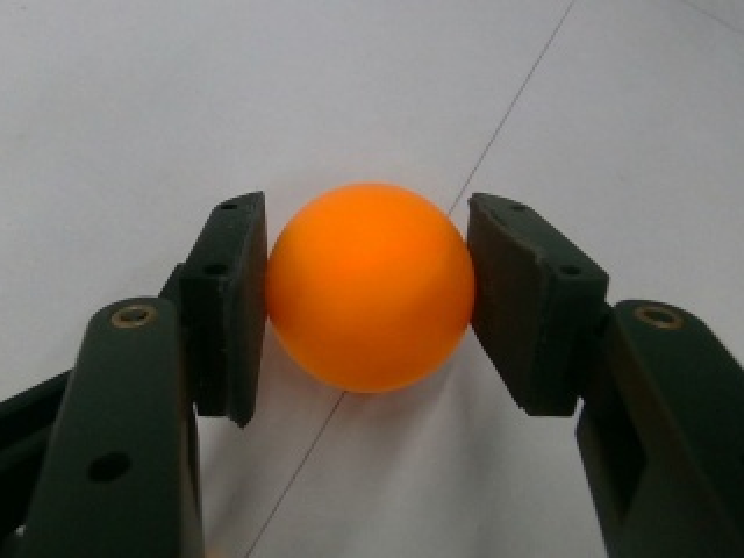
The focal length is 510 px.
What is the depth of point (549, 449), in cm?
11.2
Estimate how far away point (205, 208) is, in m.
0.121
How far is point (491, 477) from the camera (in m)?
0.108
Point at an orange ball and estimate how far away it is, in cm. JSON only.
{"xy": [370, 284], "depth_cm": 8.3}
